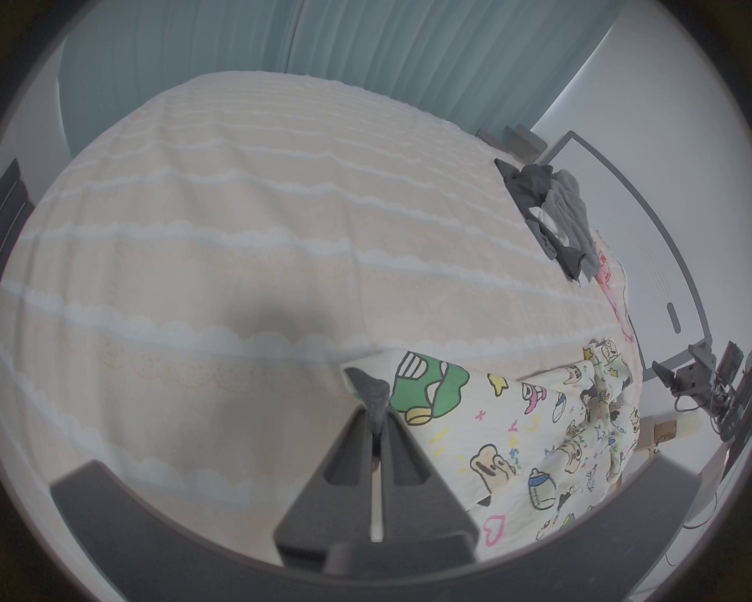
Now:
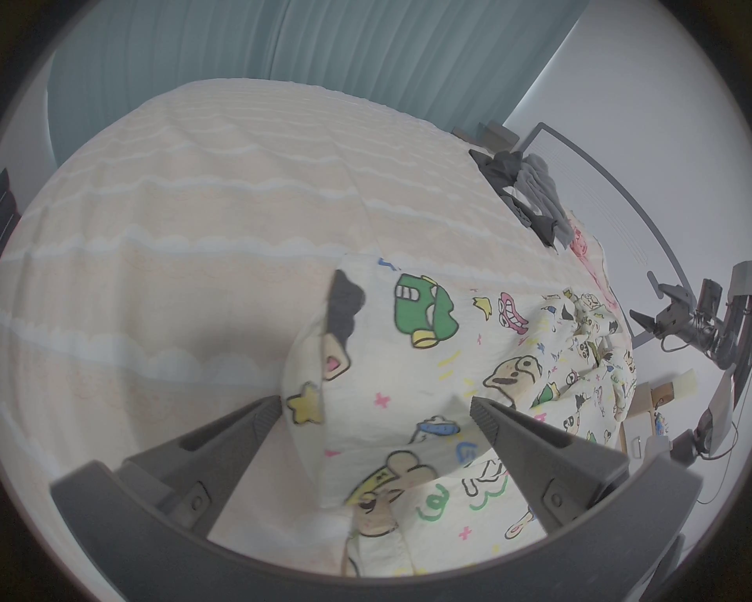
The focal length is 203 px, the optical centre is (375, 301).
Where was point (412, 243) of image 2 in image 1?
[411, 319]
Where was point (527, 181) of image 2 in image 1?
[557, 203]
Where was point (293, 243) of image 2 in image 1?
[262, 336]
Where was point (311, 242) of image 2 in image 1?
[283, 334]
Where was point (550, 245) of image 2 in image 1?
[574, 278]
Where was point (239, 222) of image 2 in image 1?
[204, 302]
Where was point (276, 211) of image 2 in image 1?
[246, 282]
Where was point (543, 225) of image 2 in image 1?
[570, 258]
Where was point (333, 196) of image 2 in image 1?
[319, 252]
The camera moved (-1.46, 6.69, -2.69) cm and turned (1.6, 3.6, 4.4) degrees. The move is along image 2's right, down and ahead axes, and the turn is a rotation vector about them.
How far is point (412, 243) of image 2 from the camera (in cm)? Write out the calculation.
In image 1: (411, 319)
Lens distortion: small
Without the rotation = (411, 319) rotated by (-1.6, -3.6, -4.4) degrees = (400, 322)
Shift in y = 322 - 243 = 79 px
Pixels from centre = 322 - 301 = 21 px
Depth = (focal length · move down - pixels from centre · move ahead) / shift = (203 · 6.69 - 21 · (-2.69)) / 79 = (1358.07 - (-56.49)) / 79 = 1414.56 / 79 = 17.9 cm
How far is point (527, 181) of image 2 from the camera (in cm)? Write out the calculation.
In image 1: (557, 203)
Lens distortion: too large to triangulate
Depth ≈ 42.5 cm
